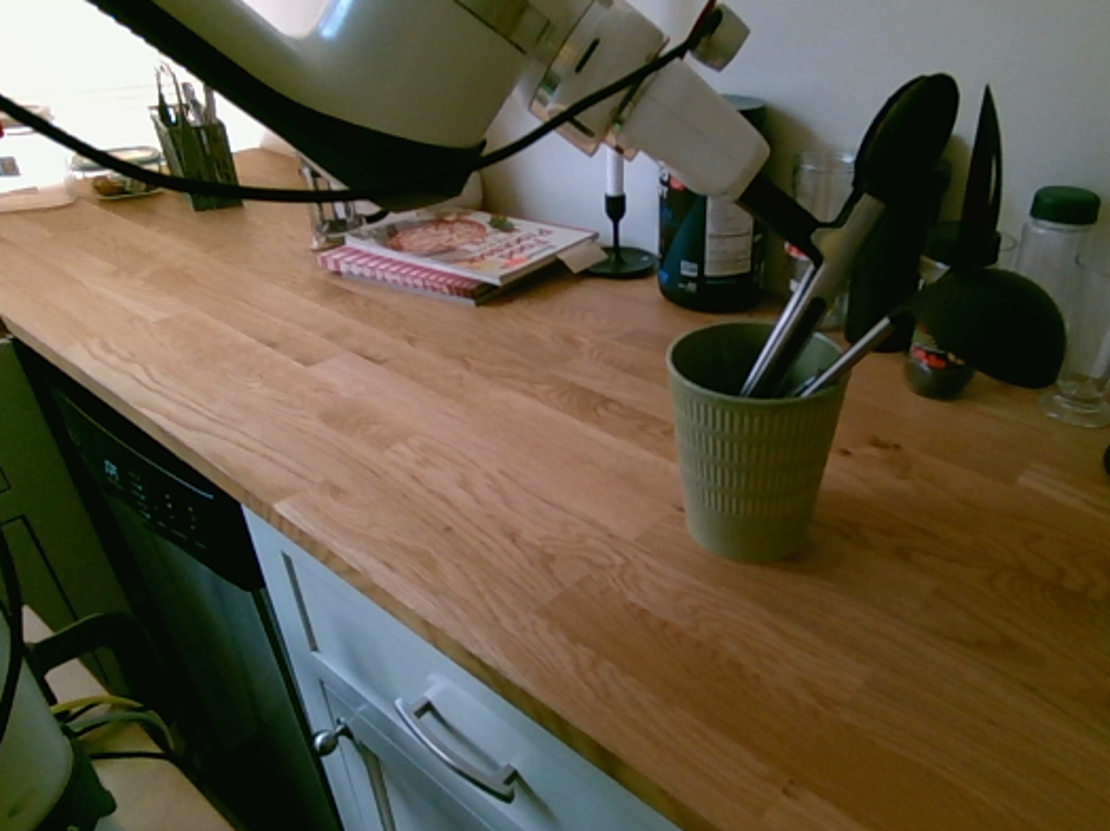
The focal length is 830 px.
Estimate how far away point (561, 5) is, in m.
0.418
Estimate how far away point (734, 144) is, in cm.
43.7
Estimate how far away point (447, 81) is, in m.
0.397
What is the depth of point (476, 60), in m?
0.398
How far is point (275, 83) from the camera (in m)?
0.374
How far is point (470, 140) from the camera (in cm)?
42.7
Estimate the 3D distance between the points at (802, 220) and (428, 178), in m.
0.240
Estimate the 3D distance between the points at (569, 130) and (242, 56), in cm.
18.6
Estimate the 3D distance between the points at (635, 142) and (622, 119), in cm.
1.6
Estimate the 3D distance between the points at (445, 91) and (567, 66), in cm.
10.1
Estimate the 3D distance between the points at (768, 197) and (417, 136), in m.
0.223
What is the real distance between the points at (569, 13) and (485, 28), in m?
0.093
